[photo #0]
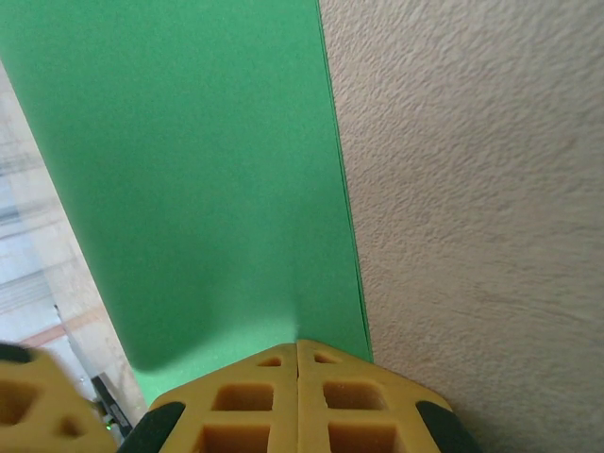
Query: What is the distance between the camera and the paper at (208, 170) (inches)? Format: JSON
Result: {"result_in": 3.6}
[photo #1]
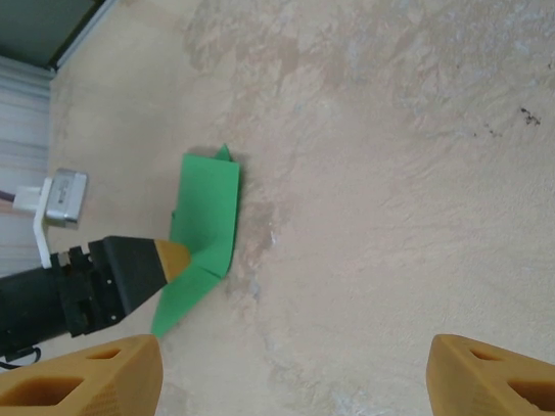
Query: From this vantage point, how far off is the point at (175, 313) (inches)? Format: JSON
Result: {"result_in": 14.9}
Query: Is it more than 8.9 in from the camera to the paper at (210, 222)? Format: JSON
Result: {"result": true}
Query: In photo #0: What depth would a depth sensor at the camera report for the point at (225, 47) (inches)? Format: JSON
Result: {"result_in": 2.9}
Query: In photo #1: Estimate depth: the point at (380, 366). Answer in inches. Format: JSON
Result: {"result_in": 9.2}
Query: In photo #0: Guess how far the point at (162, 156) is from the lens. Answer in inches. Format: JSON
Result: {"result_in": 4.0}
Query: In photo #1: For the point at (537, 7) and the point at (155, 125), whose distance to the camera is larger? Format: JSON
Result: {"result": "point at (155, 125)"}
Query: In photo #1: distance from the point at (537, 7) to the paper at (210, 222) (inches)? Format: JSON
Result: {"result_in": 10.7}
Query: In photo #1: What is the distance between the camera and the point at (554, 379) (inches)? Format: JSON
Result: {"result_in": 2.7}
